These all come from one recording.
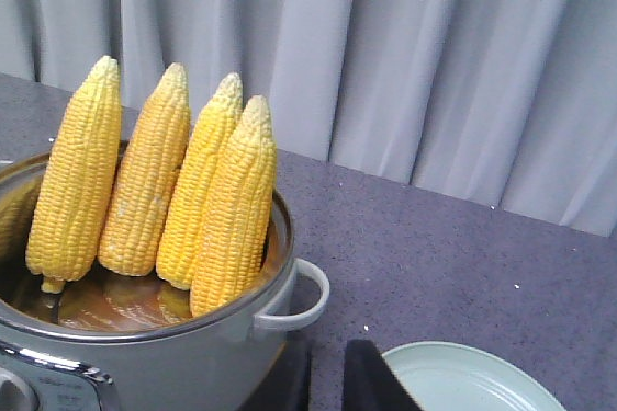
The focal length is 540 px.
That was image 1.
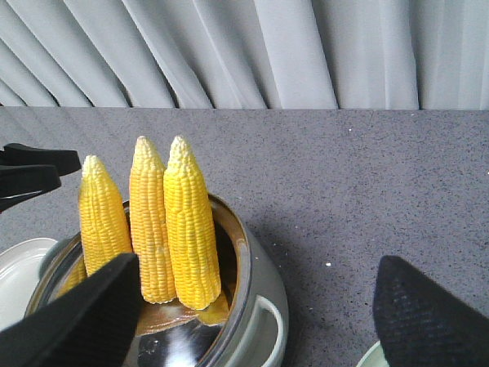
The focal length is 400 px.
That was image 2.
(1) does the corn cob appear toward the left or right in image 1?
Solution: left
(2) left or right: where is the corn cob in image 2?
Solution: left
